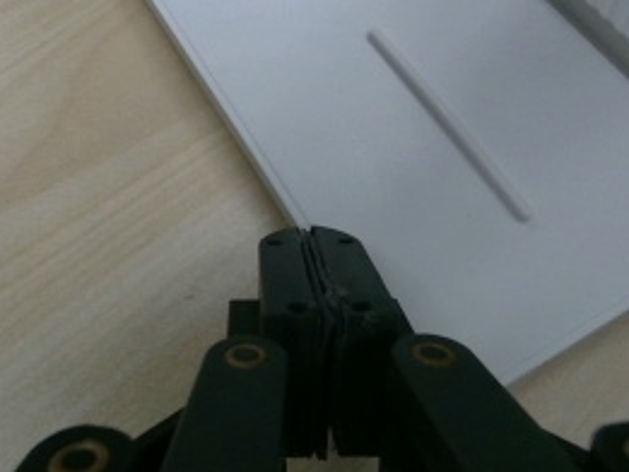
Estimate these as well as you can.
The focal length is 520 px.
depth reading for the surface at (622, 114): 136 mm
less depth (the surface at (290, 331) vs the thin groove at (447, 126)): the surface at (290, 331)
the surface at (68, 355) depth from viewpoint: 104 mm
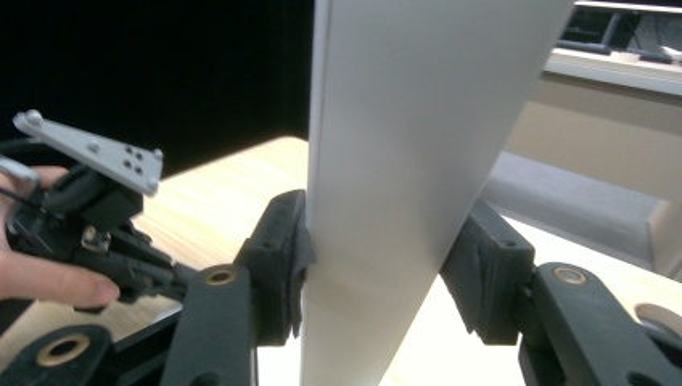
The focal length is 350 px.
depth reading for the surface at (552, 209): 1794 mm
less depth (the surface at (653, 123) vs the surface at (520, 211)): the surface at (653, 123)
the surface at (467, 365) depth from viewpoint: 266 mm
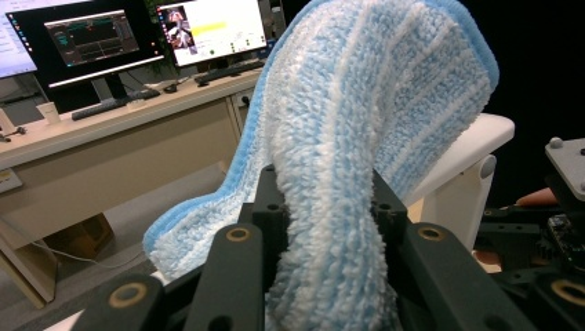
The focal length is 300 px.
depth reading for the surface at (345, 91): 94 mm
less depth (the surface at (356, 302) vs the cloth at (359, 124)): the surface at (356, 302)
the surface at (327, 66) depth from viewpoint: 98 mm
